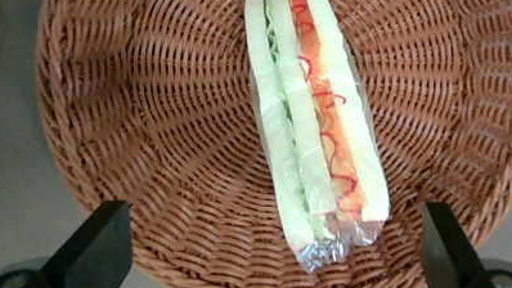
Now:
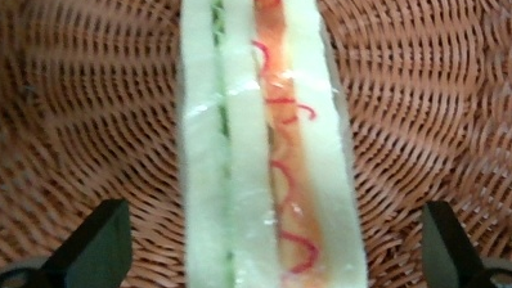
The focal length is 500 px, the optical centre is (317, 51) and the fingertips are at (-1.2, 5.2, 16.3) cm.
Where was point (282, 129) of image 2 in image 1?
[325, 111]
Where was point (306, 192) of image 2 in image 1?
[346, 147]
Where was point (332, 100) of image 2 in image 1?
[356, 90]
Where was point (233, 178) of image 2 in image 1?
[298, 144]
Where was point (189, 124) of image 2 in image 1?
[264, 114]
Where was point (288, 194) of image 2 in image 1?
[334, 151]
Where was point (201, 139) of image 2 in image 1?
[274, 123]
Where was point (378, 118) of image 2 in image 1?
[390, 103]
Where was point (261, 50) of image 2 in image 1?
[306, 62]
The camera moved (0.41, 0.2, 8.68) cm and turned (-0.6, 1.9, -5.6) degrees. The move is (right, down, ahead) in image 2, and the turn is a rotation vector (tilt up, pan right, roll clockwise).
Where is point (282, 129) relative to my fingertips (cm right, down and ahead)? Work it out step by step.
Same point in image 1: (325, 111)
Lens distortion: small
With the camera's turn undone = (325, 111) rotated by (0.6, -1.9, 5.6) degrees = (303, 105)
Parallax in y = 105 - 129 = -24 px
Pixels from centre = 105 - 51 = 54 px
Depth = (focal length · move down - pixels from centre · move ahead) / parallax = (500 · 0.2 - 54 · 8.68) / (-24) = (100 - 468.72) / (-24) = -368.72 / (-24) = 15.4 cm
Right of the camera = (x - centre x) · depth / focal length = (282 - 317) · 15.4 / 500 = -1.1 cm
Down from the camera = (y - centre y) · depth / focal length = (129 - 51) · 15.4 / 500 = 2.4 cm
Offset = (right, down, depth) - fingertips = (-1.1, 2.4, 15.4) - (-1.2, 5.2, 16.3) = (0.1, -2.8, -0.9) cm
Between the fingers? no
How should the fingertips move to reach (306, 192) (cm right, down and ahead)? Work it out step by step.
Same point in image 1: (346, 147)
Lens distortion: small
With the camera's turn undone = (346, 147) rotated by (0.6, -1.9, 5.6) degrees = (320, 143)
Parallax in y = 143 - 192 = -49 px
Pixels from centre = 143 - 51 = 92 px
Depth = (focal length · move down - pixels from centre · move ahead) / parallax = (500 · 0.2 - 92 · 8.68) / (-49) = (100 - 798.56) / (-49) = -698.56 / (-49) = 14.3 cm
Right of the camera = (x - centre x) · depth / focal length = (306 - 317) · 14.3 / 500 = -0.3 cm
Down from the camera = (y - centre y) · depth / focal length = (192 - 51) · 14.3 / 500 = 4.0 cm
Offset = (right, down, depth) - fingertips = (-0.3, 4.0, 14.3) - (-1.2, 5.2, 16.3) = (0.9, -1.2, -2.0) cm
Between the fingers? maybe
